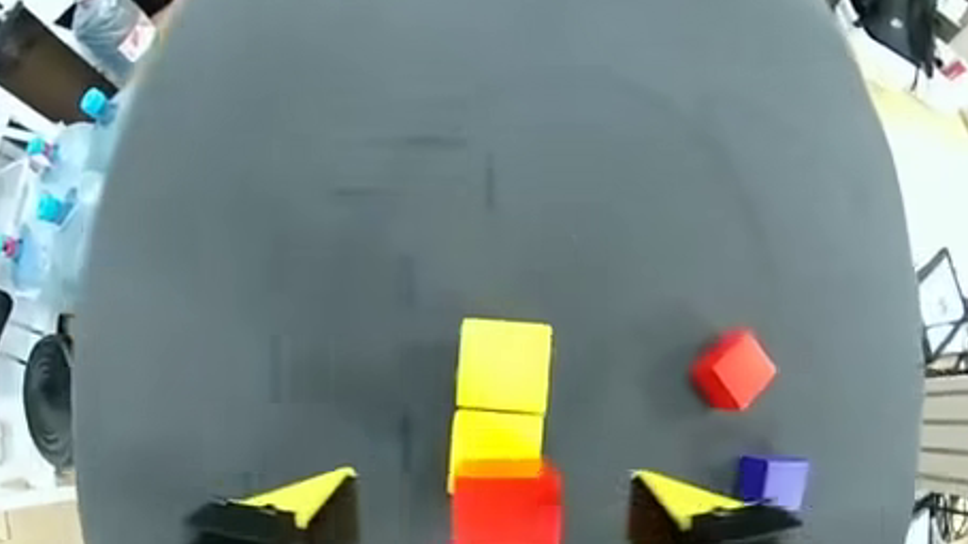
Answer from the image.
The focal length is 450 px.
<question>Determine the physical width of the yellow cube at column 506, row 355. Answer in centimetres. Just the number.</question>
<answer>3.0</answer>
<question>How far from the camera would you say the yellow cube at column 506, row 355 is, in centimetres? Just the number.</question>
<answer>15.2</answer>
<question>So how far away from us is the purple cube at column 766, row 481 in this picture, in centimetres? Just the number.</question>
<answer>19.3</answer>
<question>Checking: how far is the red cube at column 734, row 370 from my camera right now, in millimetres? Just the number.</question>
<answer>204</answer>
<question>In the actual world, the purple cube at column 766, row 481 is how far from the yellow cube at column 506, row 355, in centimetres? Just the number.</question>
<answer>16.5</answer>
